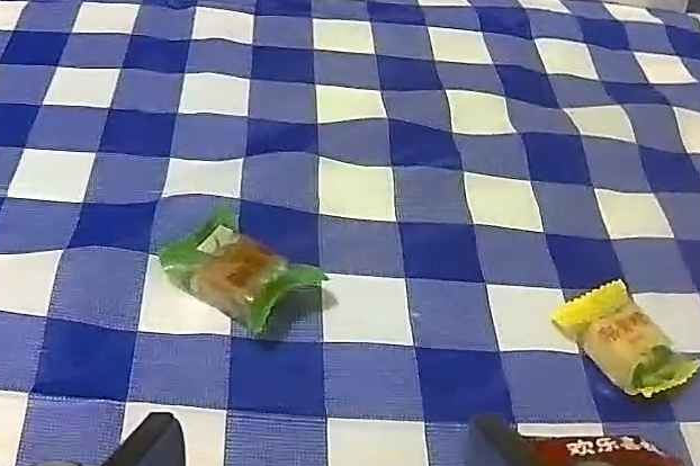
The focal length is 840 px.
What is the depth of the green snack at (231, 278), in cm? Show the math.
Actual span ≈ 2.4 cm
Endpoints: (213, 306), (257, 241)
Span in pixels = √((257 - 213)² + (306 - 241)²) = 78 px
Distance from the camera = focal length · actual span / span in pixels = 840 · 2.4 / 78 = 25.8 cm
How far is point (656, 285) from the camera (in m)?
0.282
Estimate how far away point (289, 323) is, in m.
0.251
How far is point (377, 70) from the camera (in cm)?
36.1
